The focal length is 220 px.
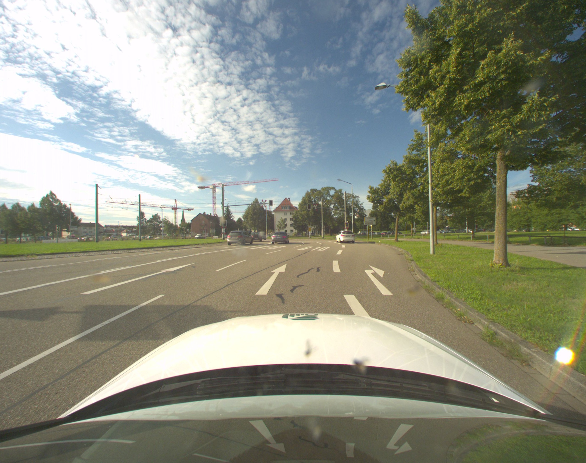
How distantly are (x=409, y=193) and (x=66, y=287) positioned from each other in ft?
59.3

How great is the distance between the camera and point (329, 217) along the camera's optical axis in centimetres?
5777

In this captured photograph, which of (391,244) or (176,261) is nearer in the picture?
(176,261)

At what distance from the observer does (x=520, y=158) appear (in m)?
5.94

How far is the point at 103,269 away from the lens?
9.03 m

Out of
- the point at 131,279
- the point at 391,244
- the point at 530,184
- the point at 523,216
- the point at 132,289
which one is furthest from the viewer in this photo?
the point at 523,216

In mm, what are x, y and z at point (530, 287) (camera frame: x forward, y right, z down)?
(5281, 5617, 1362)

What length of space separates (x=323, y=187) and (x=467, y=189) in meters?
50.3

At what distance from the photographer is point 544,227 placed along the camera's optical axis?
4288 cm

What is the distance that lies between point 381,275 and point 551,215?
56.9m

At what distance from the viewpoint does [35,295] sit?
213 inches

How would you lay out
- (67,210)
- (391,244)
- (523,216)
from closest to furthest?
(391,244) < (523,216) < (67,210)

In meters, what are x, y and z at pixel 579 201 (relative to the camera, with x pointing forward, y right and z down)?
(13.47, 17.35, -1.73)

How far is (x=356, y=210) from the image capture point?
66.5 meters

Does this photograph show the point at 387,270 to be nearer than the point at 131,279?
No

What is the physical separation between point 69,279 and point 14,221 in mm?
100259

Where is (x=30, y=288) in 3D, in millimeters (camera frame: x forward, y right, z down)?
(6065, -7379, 1593)

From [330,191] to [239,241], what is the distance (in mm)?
41380

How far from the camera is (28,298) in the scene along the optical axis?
512cm

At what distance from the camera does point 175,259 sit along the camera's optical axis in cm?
1181

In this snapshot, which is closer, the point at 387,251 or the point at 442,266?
the point at 442,266

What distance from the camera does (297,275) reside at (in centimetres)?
742

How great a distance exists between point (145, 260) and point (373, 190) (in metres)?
23.9
